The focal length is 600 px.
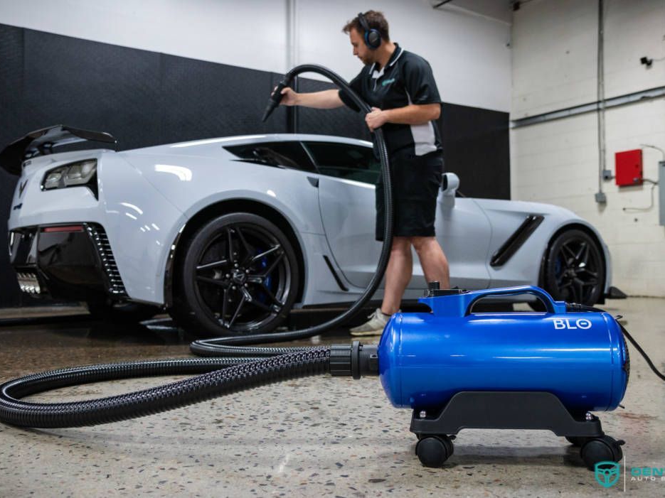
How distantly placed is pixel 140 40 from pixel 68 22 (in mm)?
746

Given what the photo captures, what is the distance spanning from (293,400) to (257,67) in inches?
252

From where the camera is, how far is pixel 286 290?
3.13 metres

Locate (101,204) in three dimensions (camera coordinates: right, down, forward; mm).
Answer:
(-1061, -202, 2753)

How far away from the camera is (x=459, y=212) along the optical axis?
3840mm

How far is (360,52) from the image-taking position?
3339mm

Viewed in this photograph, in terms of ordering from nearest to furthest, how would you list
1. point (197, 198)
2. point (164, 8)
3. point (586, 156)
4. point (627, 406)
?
point (627, 406) → point (197, 198) → point (164, 8) → point (586, 156)

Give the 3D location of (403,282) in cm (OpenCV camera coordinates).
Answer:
(38, 18, 318)

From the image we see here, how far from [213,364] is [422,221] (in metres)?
1.53

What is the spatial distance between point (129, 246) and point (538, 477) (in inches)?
85.9

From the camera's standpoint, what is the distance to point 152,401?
3.93 ft

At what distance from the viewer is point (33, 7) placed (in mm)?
6063

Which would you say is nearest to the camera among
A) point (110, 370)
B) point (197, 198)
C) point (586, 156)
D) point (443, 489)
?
point (443, 489)

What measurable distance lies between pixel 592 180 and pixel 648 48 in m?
1.91

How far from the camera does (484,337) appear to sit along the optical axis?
3.53 ft

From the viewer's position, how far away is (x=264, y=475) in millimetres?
1109

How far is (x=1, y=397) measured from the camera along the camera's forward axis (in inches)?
60.2

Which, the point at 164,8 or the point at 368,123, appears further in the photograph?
the point at 164,8

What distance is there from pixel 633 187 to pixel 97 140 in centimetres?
760

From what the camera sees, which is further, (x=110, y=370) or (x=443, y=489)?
(x=110, y=370)

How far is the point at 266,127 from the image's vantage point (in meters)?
7.37

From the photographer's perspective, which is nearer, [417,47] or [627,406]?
[627,406]

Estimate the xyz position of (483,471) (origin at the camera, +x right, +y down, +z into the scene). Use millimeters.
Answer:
(281, 415, 1113)
